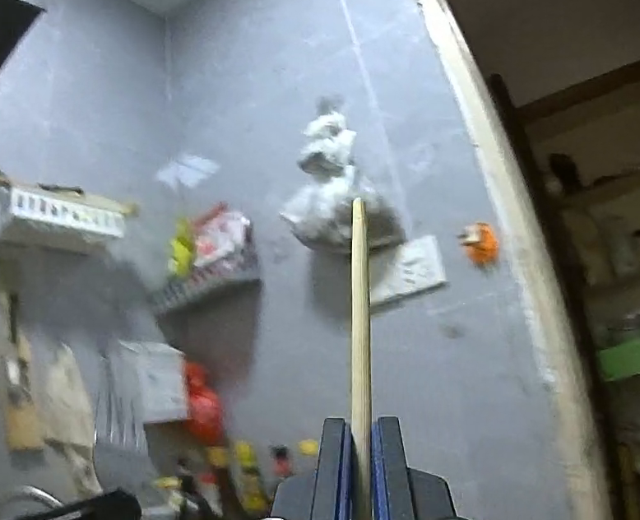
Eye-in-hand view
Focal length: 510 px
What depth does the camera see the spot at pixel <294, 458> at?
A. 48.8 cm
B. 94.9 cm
B.
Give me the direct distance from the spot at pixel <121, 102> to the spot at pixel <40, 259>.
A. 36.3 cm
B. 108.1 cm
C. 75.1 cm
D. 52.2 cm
D.
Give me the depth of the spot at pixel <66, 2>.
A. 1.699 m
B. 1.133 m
B.
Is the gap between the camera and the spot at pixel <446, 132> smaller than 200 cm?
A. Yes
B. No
A.
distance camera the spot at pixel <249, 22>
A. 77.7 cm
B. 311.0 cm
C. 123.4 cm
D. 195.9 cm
C.
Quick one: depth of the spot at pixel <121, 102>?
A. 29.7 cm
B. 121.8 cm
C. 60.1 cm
B.
